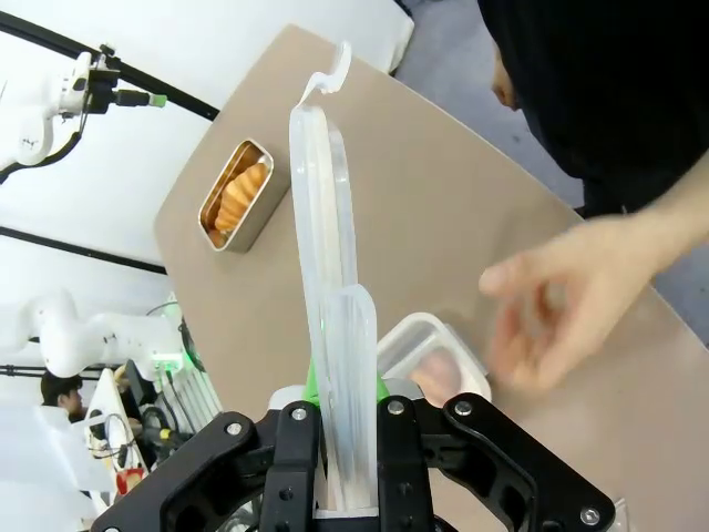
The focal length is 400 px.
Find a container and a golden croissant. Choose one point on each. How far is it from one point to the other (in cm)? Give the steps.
Container: at (249, 152), depth ~ 68.0 cm
Golden croissant: at (239, 193), depth ~ 66.5 cm
Gap across the image ~ 7.8 cm
Depth gap = 68.0 - 66.5 = 1.5 cm
Straight-line distance = sqrt(gap across the image**2 + depth gap**2) = sqrt(7.8**2 + 1.5**2) = 7.9 cm
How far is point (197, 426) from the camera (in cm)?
88.7
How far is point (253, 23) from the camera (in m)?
1.200
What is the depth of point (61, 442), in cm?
100.8
